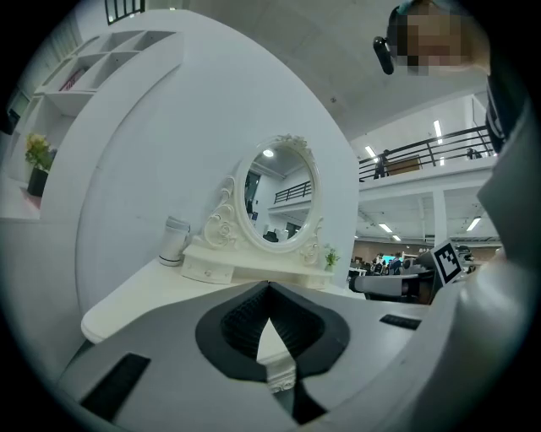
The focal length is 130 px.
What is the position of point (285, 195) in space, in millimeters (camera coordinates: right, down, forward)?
(86, -116, 726)

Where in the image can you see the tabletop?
[143, 290]

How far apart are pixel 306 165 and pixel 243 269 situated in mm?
729

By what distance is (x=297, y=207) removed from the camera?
0.762 metres

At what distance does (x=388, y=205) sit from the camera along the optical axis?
298.8cm

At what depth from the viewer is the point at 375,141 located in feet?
12.936

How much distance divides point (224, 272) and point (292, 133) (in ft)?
3.053

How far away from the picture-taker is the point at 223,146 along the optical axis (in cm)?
59.1

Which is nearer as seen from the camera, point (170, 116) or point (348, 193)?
point (170, 116)

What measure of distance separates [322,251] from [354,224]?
1.906ft

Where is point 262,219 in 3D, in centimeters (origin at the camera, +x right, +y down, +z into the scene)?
(-4.1, 2.4, 64.9)

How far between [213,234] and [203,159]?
36.8cm

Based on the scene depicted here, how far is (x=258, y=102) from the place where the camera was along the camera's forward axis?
69.5cm

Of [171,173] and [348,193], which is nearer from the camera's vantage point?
[171,173]

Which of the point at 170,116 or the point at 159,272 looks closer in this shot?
the point at 159,272

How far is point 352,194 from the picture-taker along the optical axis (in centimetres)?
110.9

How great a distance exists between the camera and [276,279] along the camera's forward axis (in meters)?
0.595

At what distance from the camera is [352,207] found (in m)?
1.093
